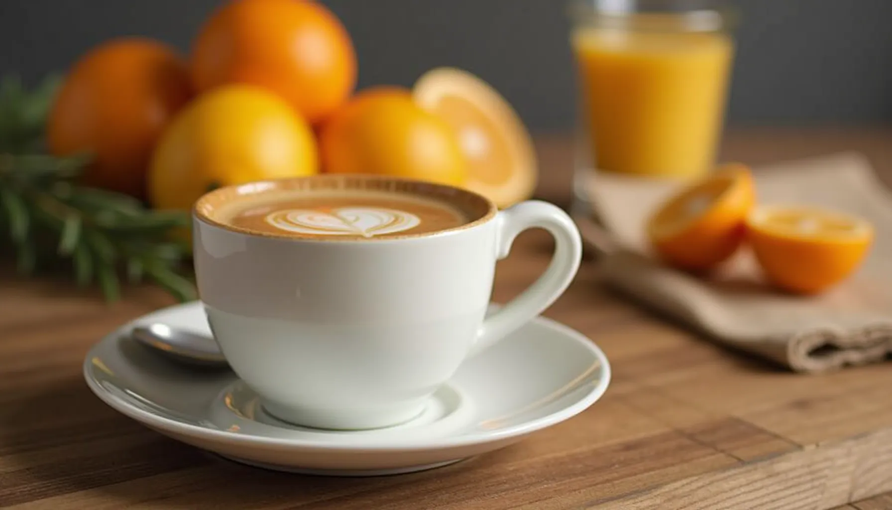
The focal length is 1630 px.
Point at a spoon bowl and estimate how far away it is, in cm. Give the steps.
Position in the image: (180, 345)
Edge pixels: (132, 329), (228, 363)
Apparent size = √((228 − 132)² + (363 − 329)²) = 102 px
Actual size ≈ 3.1 cm
Depth = focal length × actual size / apparent size = 1630 × 3.1 / 102 = 49.5 cm
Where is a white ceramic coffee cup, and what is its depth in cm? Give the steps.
Position in the image: (365, 305)
Edge pixels: (212, 326), (574, 275)
Apparent size = √((574 − 212)² + (326 − 275)²) = 366 px
Actual size ≈ 10.0 cm
Depth = focal length × actual size / apparent size = 1630 × 10.0 / 366 = 44.5 cm
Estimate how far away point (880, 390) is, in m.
0.534
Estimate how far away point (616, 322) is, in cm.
60.5
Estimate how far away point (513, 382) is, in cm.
49.7
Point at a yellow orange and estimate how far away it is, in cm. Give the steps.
Position in the image: (229, 146)
Edge pixels: (149, 173), (306, 122)
Apparent size = √((306 − 149)² + (173 − 122)²) = 165 px
Actual size ≈ 6.5 cm
Depth = focal length × actual size / apparent size = 1630 × 6.5 / 165 = 64.2 cm
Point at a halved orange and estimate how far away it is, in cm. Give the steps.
Position in the image: (482, 133)
Edge pixels: (435, 68), (528, 197)
Apparent size = √((528 − 435)² + (197 − 68)²) = 159 px
Actual size ≈ 7.5 cm
Depth = focal length × actual size / apparent size = 1630 × 7.5 / 159 = 76.9 cm
